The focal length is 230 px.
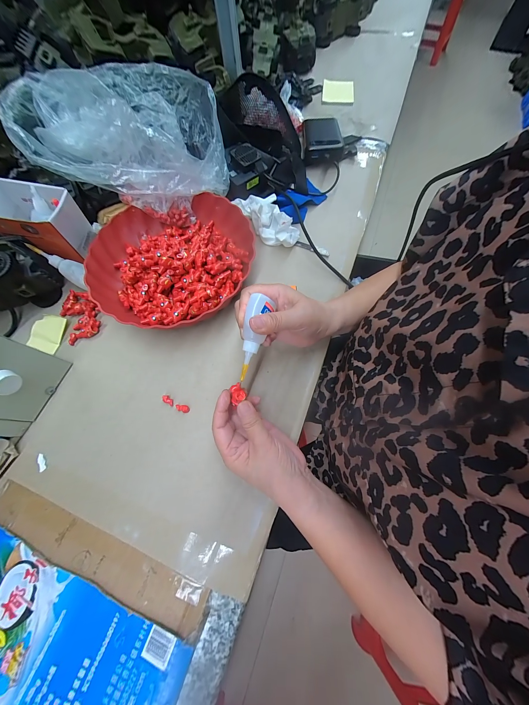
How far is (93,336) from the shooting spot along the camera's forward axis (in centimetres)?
34.6

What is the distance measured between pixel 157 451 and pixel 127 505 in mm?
63

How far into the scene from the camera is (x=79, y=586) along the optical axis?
23.6cm

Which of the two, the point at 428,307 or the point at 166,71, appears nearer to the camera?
the point at 428,307

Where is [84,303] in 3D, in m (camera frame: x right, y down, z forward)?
(-0.279, -0.076, 0.354)

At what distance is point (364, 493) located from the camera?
0.20 metres

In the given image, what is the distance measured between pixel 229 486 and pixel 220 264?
0.29m

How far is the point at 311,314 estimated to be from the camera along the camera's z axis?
0.796 ft

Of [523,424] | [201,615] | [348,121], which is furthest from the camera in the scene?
[348,121]

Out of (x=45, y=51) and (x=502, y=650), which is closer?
(x=502, y=650)

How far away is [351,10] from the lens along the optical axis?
2.291ft

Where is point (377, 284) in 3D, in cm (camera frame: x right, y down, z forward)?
(15.6, -9.3, 31.5)

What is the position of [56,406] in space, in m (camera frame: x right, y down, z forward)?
(-0.281, 0.073, 0.309)

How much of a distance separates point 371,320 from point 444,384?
0.10 metres

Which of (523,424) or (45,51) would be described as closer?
(523,424)

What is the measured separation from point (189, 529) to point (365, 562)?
18.0cm

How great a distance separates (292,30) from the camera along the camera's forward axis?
2.015 ft

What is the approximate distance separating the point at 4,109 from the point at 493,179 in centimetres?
59.1

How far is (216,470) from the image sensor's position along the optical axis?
0.27m

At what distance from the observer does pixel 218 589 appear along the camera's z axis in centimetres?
23.6

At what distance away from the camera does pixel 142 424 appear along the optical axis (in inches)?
11.63

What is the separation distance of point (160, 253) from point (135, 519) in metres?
0.33

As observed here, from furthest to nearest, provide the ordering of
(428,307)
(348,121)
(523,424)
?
(348,121)
(428,307)
(523,424)
